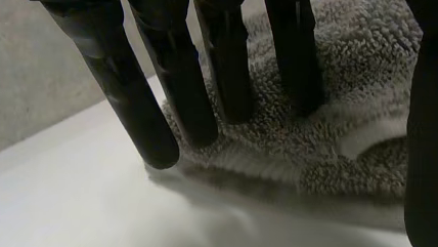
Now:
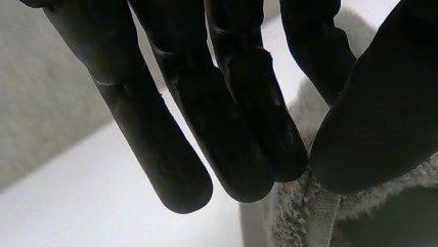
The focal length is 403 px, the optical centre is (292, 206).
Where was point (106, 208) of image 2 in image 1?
[18, 214]
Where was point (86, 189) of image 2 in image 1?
[3, 192]
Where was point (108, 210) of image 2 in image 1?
[20, 216]
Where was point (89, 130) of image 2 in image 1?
[28, 132]
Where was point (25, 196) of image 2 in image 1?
out of view
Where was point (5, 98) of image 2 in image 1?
out of view
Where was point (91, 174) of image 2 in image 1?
[14, 177]
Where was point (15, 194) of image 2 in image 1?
out of view
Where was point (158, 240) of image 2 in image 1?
out of view
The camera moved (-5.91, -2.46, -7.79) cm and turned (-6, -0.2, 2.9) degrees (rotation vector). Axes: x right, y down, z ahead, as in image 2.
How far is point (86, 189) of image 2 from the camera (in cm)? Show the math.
Same point in image 1: (3, 192)
Lens distortion: small
Corrected for the turn = (3, 192) rotated by (6, 0.2, -2.9) degrees = (2, 164)
Disparity in x = 2 - 86 = -84 px
Pixels from centre = 2 - 292 = -290 px
Depth = (focal length × move right - pixels from centre × move ahead) / disparity = (403 × (-5.91) - (-290) × (-7.79)) / (-84) = (-2381.73 - 2259.1) / (-84) = -4640.83 / (-84) = 55.2 cm
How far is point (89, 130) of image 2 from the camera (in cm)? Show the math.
Same point in image 1: (28, 132)
Lens distortion: small
Corrected for the turn = (28, 132) rotated by (6, 0.2, -2.9) degrees = (19, 101)
Disparity in x = 19 - 89 = -70 px
Pixels from centre = 19 - 292 = -273 px
Depth = (focal length × move right - pixels from centre × move ahead) / disparity = (403 × (-5.91) - (-273) × (-7.79)) / (-70) = (-2381.73 - 2126.67) / (-70) = -4508.4 / (-70) = 64.4 cm
